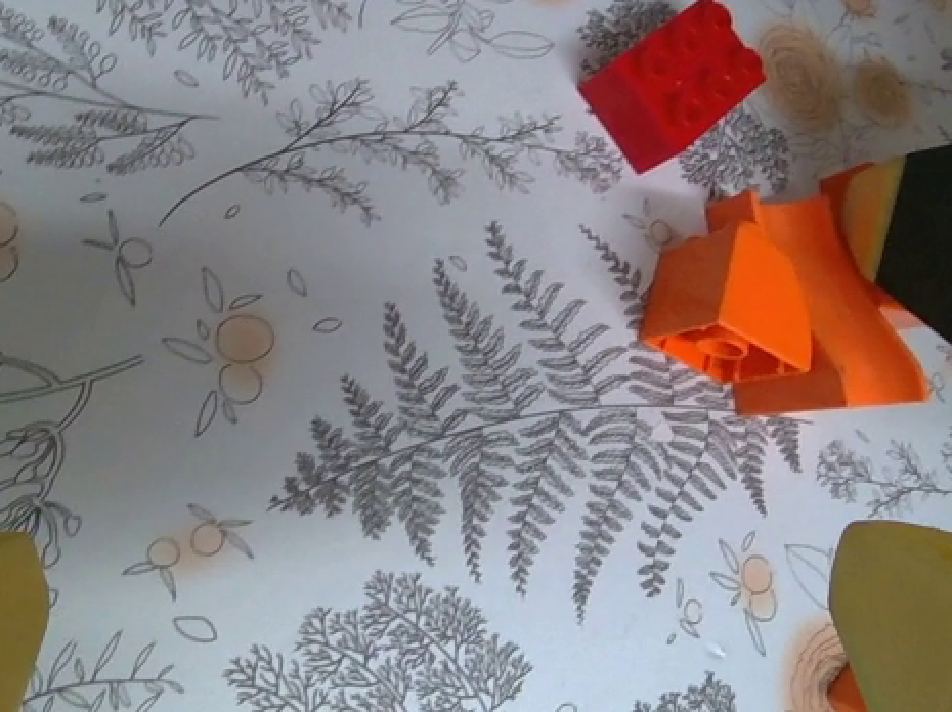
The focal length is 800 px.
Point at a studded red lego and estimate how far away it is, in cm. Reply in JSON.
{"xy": [668, 91], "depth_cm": 22.3}
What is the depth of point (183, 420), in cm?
17.1
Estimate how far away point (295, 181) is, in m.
0.193
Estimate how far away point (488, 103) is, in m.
0.221
